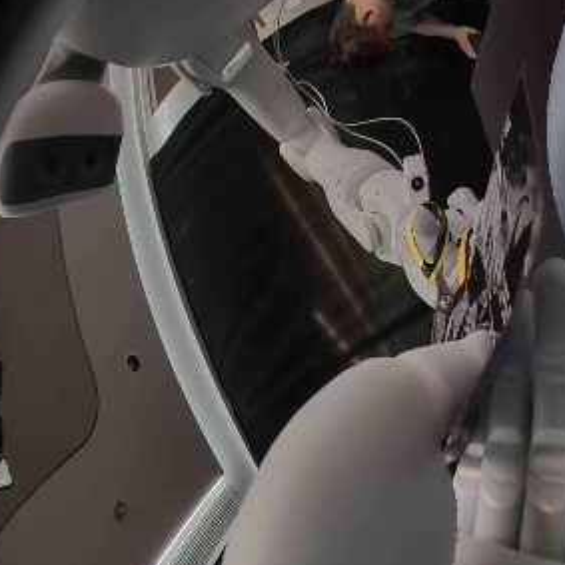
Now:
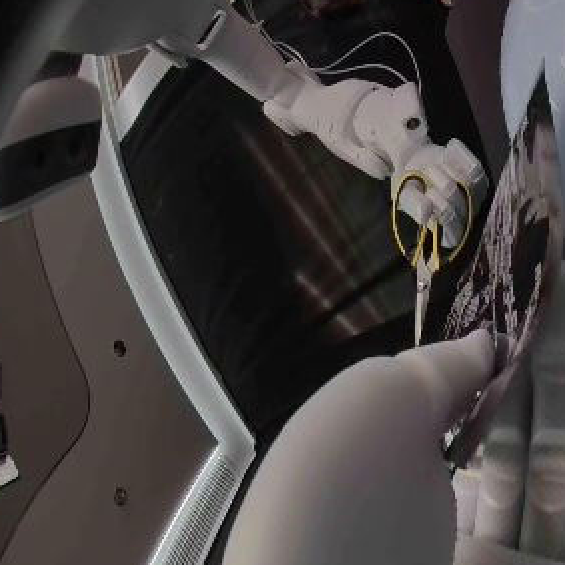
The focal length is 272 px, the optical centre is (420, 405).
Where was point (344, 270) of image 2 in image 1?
[362, 314]
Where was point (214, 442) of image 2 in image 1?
[220, 471]
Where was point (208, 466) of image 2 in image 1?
[212, 493]
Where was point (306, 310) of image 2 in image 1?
[322, 350]
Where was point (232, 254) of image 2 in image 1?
[252, 287]
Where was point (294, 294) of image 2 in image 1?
[311, 333]
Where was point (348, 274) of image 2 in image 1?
[365, 318]
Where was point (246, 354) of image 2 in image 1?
[259, 388]
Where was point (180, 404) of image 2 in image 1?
[189, 428]
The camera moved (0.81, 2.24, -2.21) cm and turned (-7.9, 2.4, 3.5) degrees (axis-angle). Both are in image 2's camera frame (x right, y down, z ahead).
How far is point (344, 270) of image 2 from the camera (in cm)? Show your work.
Same point in image 1: (362, 314)
Lens distortion: too large to triangulate
Depth by eye ≈ 125.3 cm
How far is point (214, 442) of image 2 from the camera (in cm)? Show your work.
Same point in image 1: (220, 471)
Lens distortion: too large to triangulate
Depth by eye ≈ 127.6 cm
